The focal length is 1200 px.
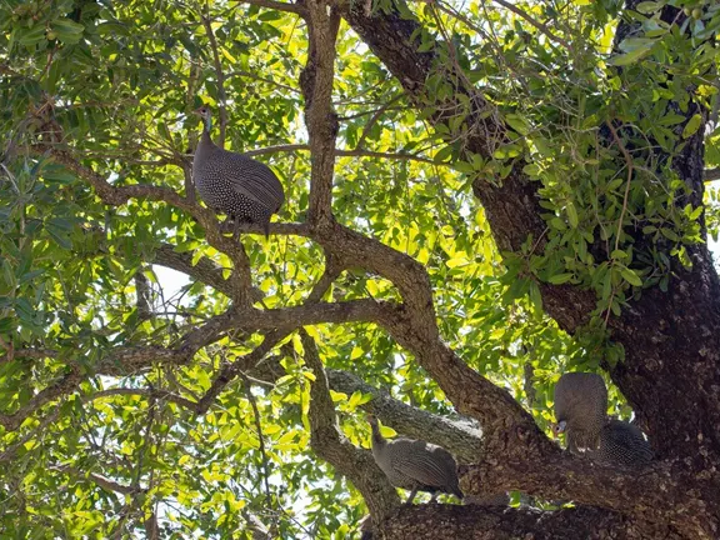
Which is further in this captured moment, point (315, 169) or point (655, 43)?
point (315, 169)

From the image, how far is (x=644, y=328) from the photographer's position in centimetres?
468

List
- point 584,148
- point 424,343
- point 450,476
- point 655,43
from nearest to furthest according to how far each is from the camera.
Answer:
point 655,43, point 584,148, point 424,343, point 450,476

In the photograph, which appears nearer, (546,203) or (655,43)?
(655,43)

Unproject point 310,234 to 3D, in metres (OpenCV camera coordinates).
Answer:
(-0.20, -0.14, 4.73)

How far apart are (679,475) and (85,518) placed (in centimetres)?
276

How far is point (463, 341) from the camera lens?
6935 mm

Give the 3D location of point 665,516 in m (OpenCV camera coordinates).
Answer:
(1.12, 0.90, 4.36)

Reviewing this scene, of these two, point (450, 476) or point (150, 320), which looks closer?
point (150, 320)

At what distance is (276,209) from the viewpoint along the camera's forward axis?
17.1 ft

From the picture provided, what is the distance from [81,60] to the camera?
4.09 metres

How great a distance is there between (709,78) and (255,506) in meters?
3.14

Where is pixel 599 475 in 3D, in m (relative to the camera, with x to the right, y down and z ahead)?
(0.88, 0.76, 4.41)

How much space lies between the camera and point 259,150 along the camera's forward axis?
522 centimetres

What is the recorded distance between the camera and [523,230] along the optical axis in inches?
190

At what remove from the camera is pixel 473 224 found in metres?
6.45

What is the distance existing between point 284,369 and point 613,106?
2430 millimetres

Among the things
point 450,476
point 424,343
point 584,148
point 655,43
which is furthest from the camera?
point 450,476

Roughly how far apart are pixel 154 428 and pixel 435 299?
202 centimetres

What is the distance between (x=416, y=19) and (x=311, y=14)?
0.55 metres

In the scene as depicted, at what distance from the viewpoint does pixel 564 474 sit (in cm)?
445

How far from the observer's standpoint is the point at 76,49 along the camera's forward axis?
13.2 ft

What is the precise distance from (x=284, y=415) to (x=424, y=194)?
4.45 feet
